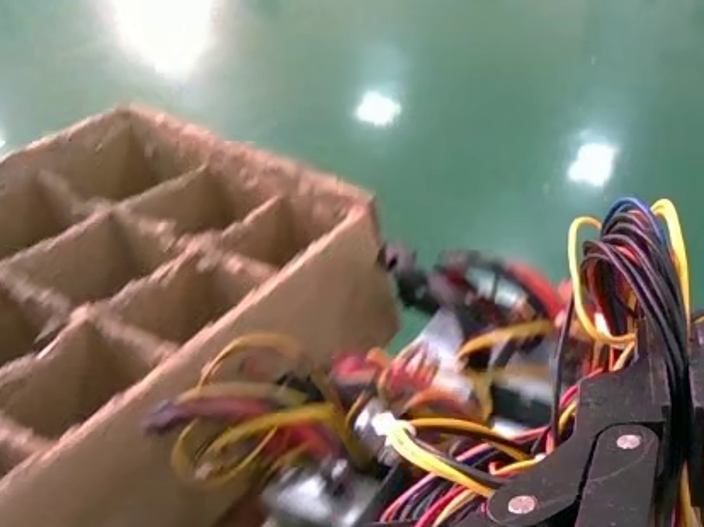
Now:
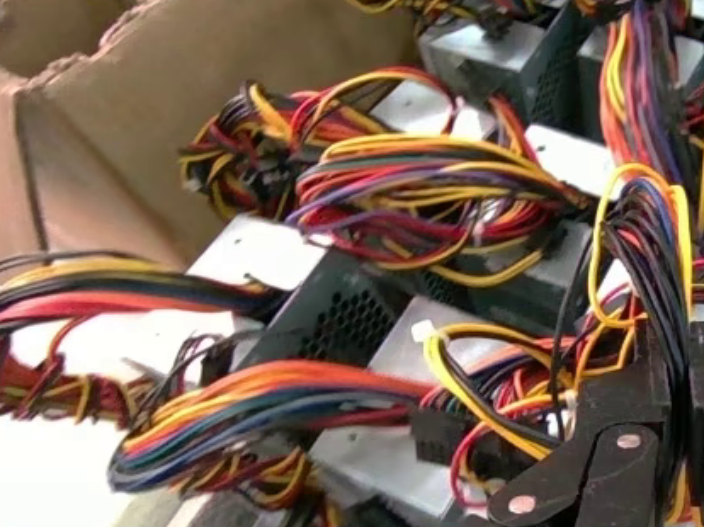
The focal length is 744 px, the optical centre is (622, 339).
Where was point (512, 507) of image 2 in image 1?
on the gripper
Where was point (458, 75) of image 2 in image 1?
[295, 525]
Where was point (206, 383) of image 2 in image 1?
out of view
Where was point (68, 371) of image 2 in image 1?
out of view
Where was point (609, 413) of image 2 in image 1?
on the gripper
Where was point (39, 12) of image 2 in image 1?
out of view
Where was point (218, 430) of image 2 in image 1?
out of view
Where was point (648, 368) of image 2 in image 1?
on the gripper
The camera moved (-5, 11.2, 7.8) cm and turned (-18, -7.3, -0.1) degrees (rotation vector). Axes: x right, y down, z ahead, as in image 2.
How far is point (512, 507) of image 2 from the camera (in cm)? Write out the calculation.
Same point in image 1: it moves with the camera, so can't triangulate
Depth ≈ 10.2 cm
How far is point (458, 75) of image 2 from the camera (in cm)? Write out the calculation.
Same point in image 1: (295, 525)
Lens distortion: small
With the camera's turn undone = (295, 525) rotated by (18, 7.3, 0.1) degrees = (410, 284)
Parallax in y = 284 - 75 = 209 px
Pixels from centre = 284 - 339 = -55 px
Depth = (focal length × move down - pixels from centre × move ahead) / parallax = (744 × 11.2 - (-55) × 7.8) / 209 = (8332.8 - (-429)) / 209 = 8761.8 / 209 = 41.9 cm
